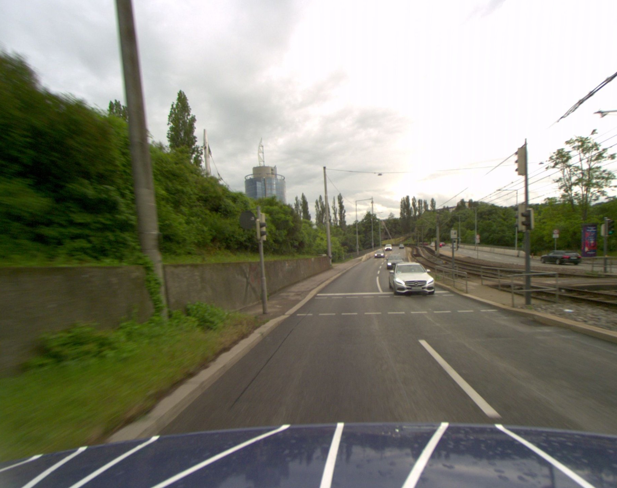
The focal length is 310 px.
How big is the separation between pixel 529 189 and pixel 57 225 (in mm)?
11897

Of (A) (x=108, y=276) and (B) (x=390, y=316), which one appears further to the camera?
(B) (x=390, y=316)

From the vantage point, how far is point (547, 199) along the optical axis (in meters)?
39.2

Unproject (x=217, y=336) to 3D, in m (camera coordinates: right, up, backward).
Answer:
(-1.78, -1.86, -6.26)

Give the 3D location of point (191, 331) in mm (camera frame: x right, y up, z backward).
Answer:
(-2478, -1900, -6848)

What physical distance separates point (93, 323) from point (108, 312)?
0.37m

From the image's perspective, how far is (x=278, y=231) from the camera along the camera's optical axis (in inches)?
875

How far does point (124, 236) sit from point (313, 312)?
5877mm

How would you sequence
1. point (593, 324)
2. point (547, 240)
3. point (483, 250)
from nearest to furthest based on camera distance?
point (593, 324), point (547, 240), point (483, 250)

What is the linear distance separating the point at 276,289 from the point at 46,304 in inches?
441

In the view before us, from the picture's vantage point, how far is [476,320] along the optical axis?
27.3ft

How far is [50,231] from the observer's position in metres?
6.72

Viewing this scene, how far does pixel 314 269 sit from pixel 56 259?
777 inches

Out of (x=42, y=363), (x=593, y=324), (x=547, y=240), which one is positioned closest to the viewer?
(x=42, y=363)

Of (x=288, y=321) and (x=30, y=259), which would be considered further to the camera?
(x=288, y=321)

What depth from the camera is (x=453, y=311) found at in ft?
32.3

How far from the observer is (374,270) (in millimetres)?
32713

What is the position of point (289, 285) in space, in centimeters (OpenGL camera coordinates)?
(-96, -246, -1793)

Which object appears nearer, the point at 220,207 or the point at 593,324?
the point at 593,324

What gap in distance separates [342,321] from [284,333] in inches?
82.7

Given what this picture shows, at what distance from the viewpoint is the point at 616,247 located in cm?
3862

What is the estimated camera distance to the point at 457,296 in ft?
43.0

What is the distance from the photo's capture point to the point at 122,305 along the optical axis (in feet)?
18.9
